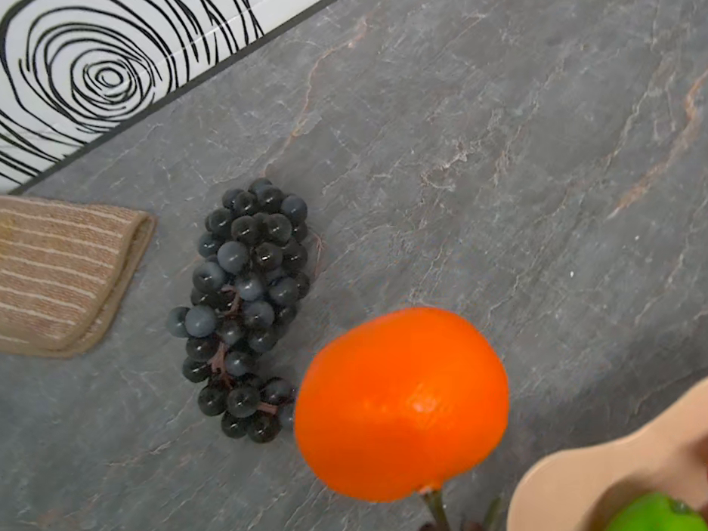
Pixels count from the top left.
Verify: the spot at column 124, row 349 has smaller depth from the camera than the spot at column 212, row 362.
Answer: No.
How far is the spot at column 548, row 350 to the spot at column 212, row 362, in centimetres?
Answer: 21.3 centimetres.
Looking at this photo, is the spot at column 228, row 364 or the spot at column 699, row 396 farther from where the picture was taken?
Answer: The spot at column 228, row 364.
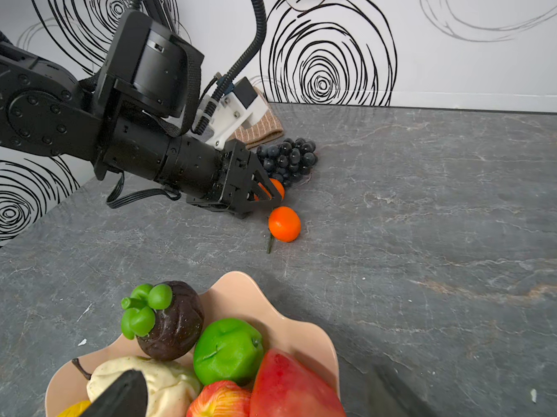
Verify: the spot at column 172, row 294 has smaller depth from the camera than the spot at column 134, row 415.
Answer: No.
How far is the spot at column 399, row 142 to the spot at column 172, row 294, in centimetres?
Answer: 40.3 centimetres.
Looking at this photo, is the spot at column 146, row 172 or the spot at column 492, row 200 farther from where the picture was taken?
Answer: The spot at column 492, row 200.
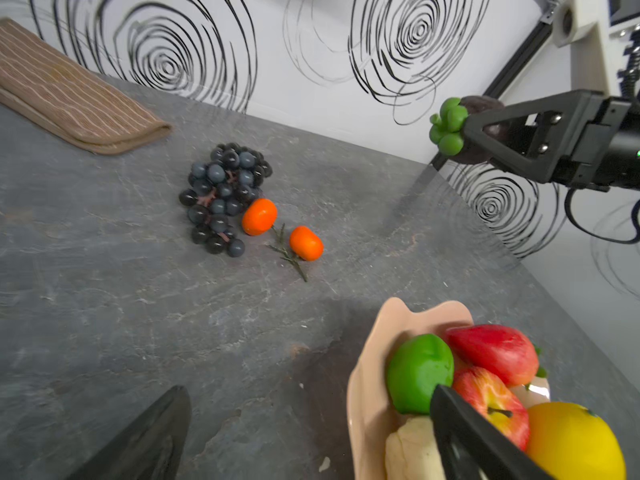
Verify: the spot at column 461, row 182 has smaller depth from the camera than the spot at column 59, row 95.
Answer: No.
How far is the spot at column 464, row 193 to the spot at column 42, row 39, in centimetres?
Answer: 95.9 centimetres.
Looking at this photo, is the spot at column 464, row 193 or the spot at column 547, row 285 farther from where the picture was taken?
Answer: The spot at column 464, row 193.
